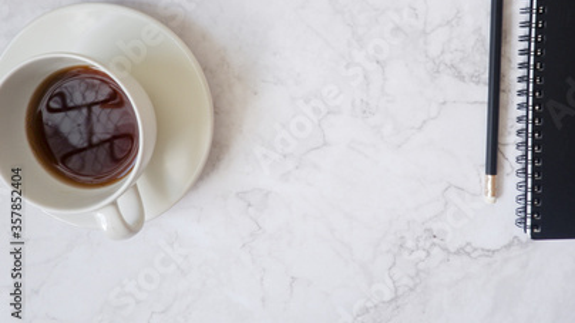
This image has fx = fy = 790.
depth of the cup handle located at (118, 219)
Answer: 44.4 cm from the camera.
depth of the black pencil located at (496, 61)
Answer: 49.3 cm from the camera.
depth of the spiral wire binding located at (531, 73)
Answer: 49.5 cm from the camera.
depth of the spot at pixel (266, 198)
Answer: 50.8 cm from the camera.
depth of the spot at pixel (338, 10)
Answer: 49.9 cm from the camera.
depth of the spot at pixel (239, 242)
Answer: 51.1 cm from the camera.
